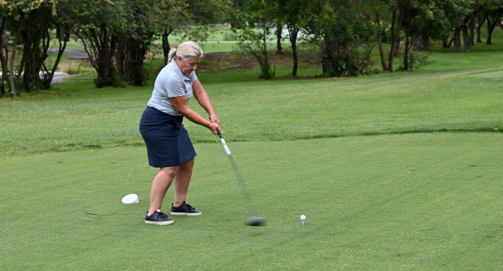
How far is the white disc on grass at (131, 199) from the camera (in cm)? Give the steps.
Edges: (121, 200), (138, 198)
Actual size ≈ 18.2 cm
Size in the image = sqrt((138 - 121)^2 + (200 - 198)^2) = 17 px
Focal length ≈ 860 px
Distance from the camera = focal length * actual size / size in the image = 860 * 18.2 / 17 = 920.7 cm
